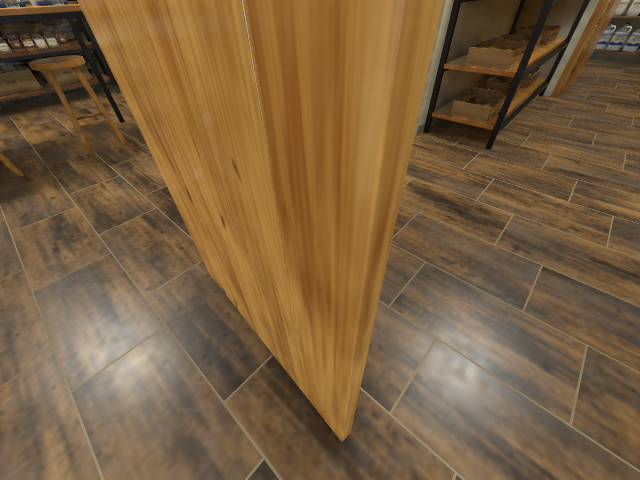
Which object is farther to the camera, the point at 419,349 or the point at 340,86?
the point at 419,349

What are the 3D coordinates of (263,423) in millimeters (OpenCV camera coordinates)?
(-159, 516, 757)

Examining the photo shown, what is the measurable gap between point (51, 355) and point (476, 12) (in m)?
3.107

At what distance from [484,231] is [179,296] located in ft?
4.629

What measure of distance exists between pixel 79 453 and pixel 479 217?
175.2cm

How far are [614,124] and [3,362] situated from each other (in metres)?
3.961

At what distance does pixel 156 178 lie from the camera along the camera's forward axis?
69.76 inches

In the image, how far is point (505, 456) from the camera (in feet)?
2.264

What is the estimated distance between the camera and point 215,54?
24.6 cm

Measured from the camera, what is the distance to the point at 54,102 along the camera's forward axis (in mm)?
3108

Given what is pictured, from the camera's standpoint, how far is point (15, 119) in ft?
8.893

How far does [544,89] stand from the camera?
2732mm

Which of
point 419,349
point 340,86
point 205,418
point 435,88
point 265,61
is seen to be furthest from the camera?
point 435,88

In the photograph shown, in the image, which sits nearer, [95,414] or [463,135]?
[95,414]

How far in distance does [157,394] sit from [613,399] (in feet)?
4.404

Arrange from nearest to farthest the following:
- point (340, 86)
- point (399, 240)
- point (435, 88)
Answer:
point (340, 86), point (399, 240), point (435, 88)

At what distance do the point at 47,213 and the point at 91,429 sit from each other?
4.460 ft

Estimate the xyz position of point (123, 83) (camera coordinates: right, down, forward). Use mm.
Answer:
(-442, -352, 606)

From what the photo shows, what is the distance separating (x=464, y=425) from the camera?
74.0cm

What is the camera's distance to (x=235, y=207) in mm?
423

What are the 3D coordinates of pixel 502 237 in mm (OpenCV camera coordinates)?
(866, -12, 1277)

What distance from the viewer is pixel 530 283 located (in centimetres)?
108.0
